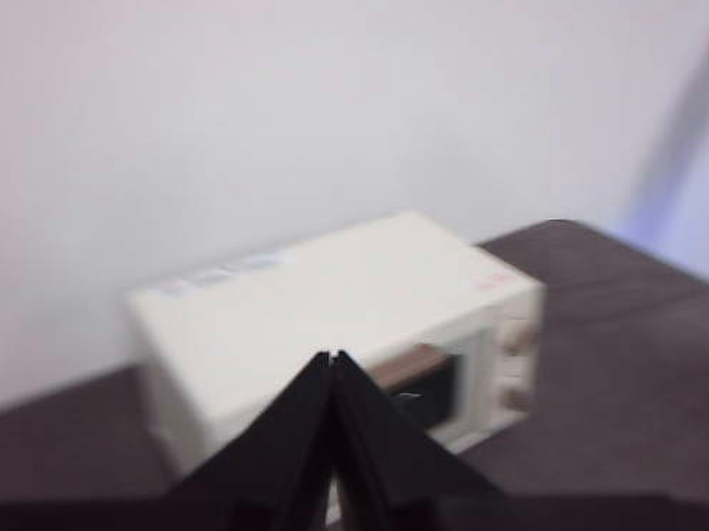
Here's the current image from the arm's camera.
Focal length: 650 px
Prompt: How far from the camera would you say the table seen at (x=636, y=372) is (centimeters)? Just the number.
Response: 87.2

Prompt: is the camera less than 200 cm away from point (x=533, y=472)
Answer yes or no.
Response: Yes

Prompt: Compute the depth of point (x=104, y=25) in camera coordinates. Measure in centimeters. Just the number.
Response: 68.4

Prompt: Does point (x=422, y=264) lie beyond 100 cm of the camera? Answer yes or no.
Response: No

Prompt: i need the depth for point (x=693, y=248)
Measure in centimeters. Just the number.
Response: 163.3

